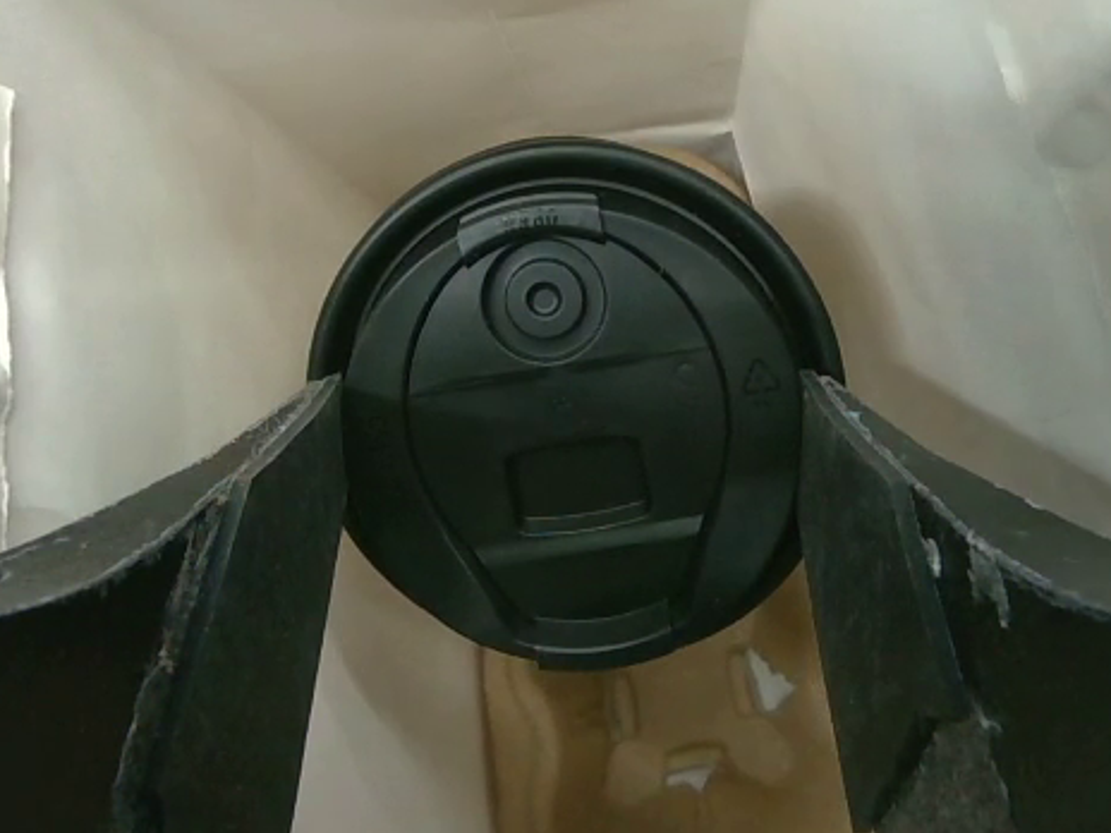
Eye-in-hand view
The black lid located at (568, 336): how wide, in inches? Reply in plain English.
The real-world width of the black lid located at (568, 336) is close to 3.1 inches.

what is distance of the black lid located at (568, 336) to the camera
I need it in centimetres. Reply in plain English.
Looking through the camera, the black lid located at (568, 336) is about 14.8 centimetres away.

